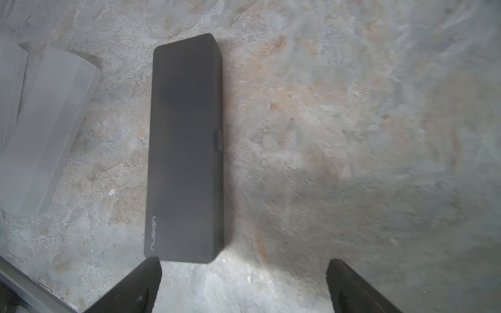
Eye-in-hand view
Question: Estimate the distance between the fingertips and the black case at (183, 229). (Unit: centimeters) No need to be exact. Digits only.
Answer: 8

